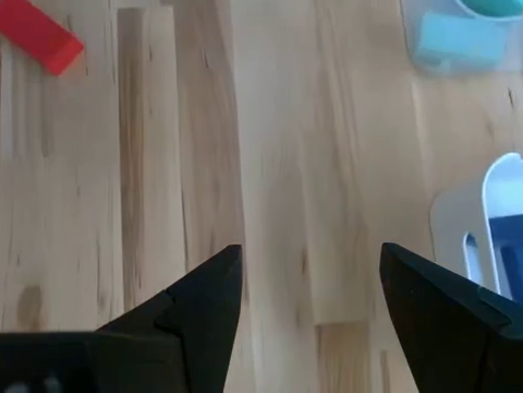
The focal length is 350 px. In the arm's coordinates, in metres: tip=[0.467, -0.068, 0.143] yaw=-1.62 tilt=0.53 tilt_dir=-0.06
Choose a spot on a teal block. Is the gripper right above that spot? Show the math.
Teal block: pixel (461, 43)
Where the gripper would land: (296, 258)
Error right in the picture ~ 0.121 m
Error up in the picture ~ 0.154 m
Picture right, in the arm's axes = (cos(yaw), sin(yaw)) = (cos(-1.62), sin(-1.62)) = (-0.049, -0.999)
Picture up, in the arm's axes = (-sin(yaw), cos(yaw)) = (0.999, -0.049)
Move = error right * picture right + error up * picture up = 0.121 * (-0.049, -0.999) + 0.154 * (0.999, -0.049) = (0.148, -0.128) m
Goal = tip + move = (0.467, -0.068) + (0.148, -0.128) = (0.615, -0.196) m
Length of the move = sqrt(0.148**2 + (-0.128)**2) = 0.196 m
Lined up (within 0.02 m)? 0.196 >= 0.02, so no
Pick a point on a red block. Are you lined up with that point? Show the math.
Red block: pixel (20, 21)
Where the gripper would land: (296, 258)
Error right in the picture ~ -0.204 m
Error up in the picture ~ 0.171 m
Picture right, in the arm's axes = (cos(yaw), sin(yaw)) = (cos(-1.62), sin(-1.62)) = (-0.049, -0.999)
Picture up, in the arm's axes = (-sin(yaw), cos(yaw)) = (0.999, -0.049)
Move = error right * picture right + error up * picture up = -0.204 * (-0.049, -0.999) + 0.171 * (0.999, -0.049) = (0.181, 0.195) m
Goal = tip + move = (0.467, -0.068) + (0.181, 0.195) = (0.648, 0.127) m
Length of the move = sqrt(0.181**2 + 0.195**2) = 0.266 m
Lined up (within 0.02 m)? 0.266 >= 0.02, so no
